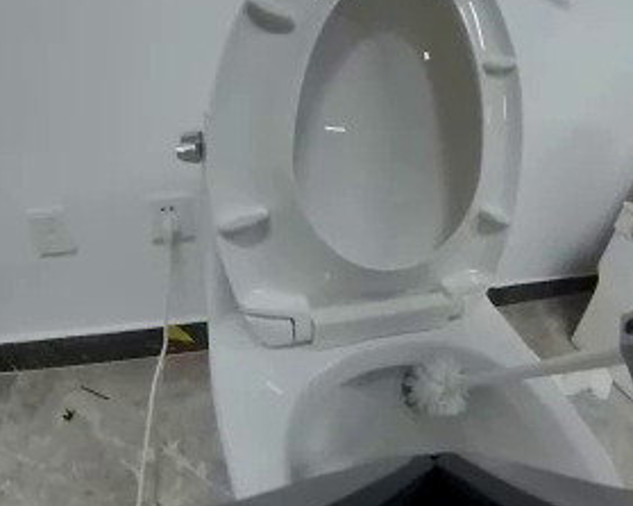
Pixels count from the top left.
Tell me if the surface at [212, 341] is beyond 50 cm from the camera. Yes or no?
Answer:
No
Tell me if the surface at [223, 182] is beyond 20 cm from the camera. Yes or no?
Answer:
Yes
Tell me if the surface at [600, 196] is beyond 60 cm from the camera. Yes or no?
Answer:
Yes
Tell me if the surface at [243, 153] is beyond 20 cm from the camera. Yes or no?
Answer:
Yes
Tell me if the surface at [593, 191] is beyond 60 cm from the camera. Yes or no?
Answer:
Yes
